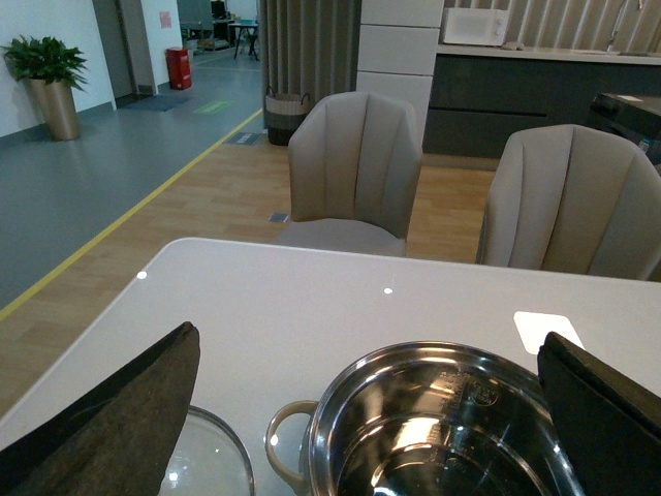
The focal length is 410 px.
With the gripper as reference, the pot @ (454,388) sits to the right.
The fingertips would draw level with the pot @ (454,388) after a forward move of 7.6 inches.
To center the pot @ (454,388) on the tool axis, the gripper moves 4.3 inches to the right and 9.2 inches down.
